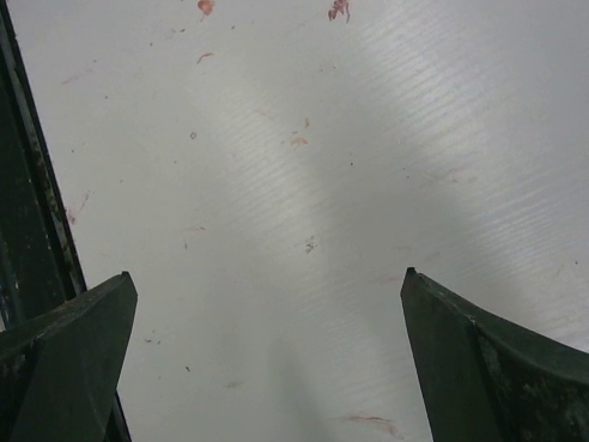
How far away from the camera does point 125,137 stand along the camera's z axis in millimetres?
321

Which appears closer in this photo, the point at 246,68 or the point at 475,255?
the point at 475,255

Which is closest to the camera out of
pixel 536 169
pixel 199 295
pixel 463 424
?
pixel 463 424

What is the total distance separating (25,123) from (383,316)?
0.307 m

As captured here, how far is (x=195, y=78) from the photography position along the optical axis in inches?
11.98

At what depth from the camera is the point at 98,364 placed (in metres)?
0.119

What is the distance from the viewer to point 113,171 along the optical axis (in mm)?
322

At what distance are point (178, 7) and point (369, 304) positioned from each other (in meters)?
0.231

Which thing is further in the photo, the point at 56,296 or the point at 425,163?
the point at 56,296

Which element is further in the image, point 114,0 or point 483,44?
point 114,0

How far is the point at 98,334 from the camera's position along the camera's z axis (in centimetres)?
11.9

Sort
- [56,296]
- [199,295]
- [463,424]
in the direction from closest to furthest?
1. [463,424]
2. [199,295]
3. [56,296]

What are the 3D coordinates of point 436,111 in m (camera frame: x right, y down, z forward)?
(0.074, -0.057, 0.247)

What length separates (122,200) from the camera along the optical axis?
31.7cm

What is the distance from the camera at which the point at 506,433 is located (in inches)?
3.15

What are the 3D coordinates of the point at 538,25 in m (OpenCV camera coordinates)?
(0.121, -0.097, 0.233)

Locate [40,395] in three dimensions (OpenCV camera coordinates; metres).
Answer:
(-0.050, 0.034, 0.091)

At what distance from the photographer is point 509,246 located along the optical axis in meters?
0.229

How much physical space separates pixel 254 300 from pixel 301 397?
6.0 centimetres

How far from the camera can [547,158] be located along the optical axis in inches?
8.91

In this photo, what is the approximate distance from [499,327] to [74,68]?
349 millimetres

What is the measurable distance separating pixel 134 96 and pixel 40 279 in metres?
0.151

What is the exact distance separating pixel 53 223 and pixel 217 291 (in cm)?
14.9
